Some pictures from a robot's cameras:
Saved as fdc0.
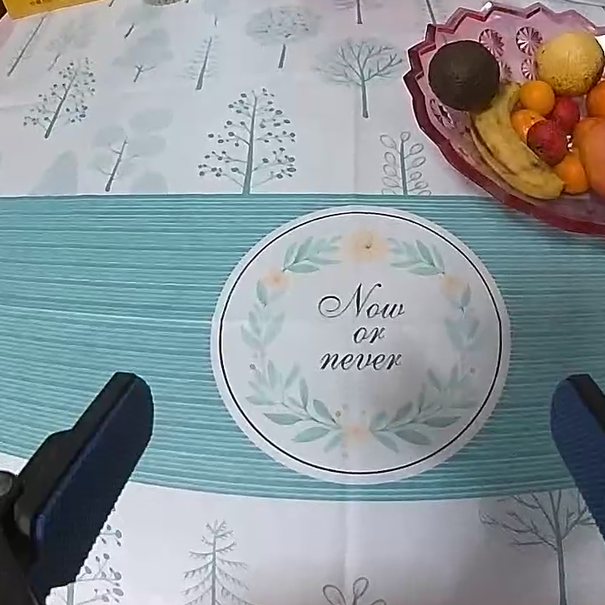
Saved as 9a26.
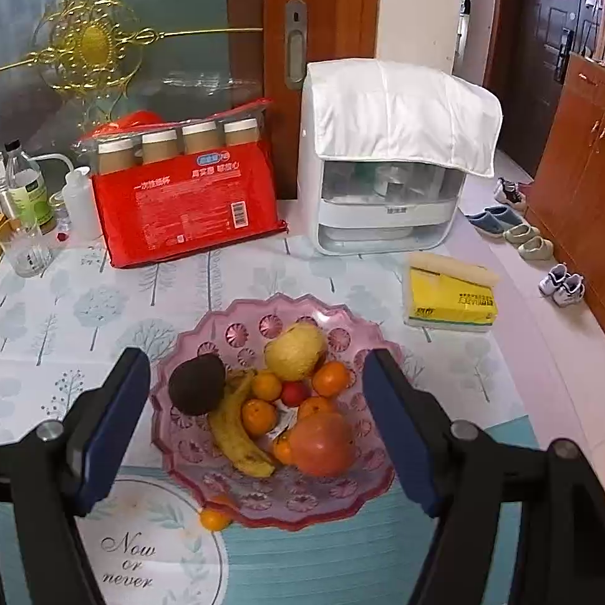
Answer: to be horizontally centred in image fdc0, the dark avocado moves left.
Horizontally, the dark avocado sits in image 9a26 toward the left.
